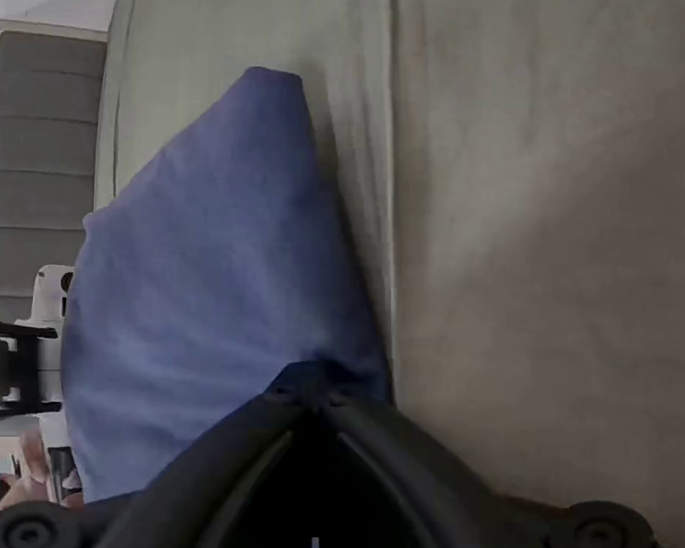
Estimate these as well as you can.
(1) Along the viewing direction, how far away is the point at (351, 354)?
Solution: 10.9 cm
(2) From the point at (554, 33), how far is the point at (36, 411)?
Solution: 26.8 cm
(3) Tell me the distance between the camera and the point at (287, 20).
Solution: 12.4 cm
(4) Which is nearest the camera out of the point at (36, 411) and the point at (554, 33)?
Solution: The point at (554, 33)
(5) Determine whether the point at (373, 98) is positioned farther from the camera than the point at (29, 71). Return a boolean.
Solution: False
